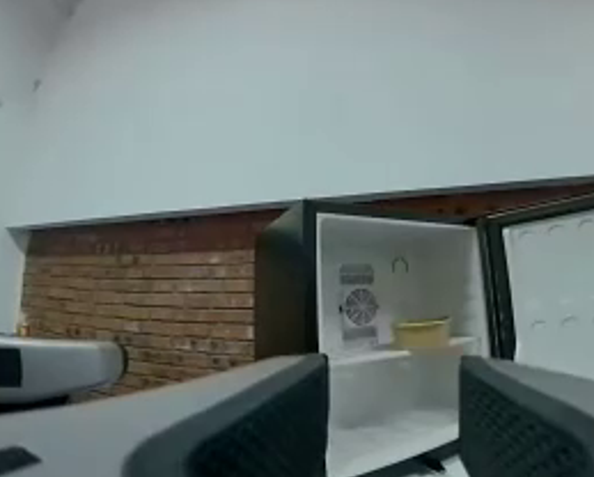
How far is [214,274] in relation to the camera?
4.782 feet

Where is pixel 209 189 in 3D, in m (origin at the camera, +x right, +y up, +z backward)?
(-0.358, 0.195, -1.432)

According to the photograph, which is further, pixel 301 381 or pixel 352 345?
pixel 352 345

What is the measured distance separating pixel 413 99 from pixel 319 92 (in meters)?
0.383

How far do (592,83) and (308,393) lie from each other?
1.540 meters

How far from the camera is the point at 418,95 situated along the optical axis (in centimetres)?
118.2

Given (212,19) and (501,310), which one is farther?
(212,19)

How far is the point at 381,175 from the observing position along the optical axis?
3.921ft

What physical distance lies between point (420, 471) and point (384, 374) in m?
0.251

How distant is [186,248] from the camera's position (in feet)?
5.007

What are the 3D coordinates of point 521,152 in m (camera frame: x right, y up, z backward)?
(0.785, 0.297, -1.020)

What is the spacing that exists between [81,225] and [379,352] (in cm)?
175.4

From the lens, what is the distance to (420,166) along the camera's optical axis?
1148 millimetres

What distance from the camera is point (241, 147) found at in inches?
55.39

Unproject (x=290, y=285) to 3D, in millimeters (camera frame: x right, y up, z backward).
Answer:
(-12, -79, -592)

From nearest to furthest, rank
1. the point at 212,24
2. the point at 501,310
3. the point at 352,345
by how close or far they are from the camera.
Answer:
1. the point at 501,310
2. the point at 352,345
3. the point at 212,24

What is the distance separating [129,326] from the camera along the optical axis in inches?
62.14

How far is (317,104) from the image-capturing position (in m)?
1.320

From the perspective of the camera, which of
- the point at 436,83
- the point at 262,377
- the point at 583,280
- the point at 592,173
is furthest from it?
the point at 436,83

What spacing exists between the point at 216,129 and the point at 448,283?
1.149 m

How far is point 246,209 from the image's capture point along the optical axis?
4.536 feet

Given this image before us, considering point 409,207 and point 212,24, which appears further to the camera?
point 212,24

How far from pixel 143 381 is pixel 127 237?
25.56 inches
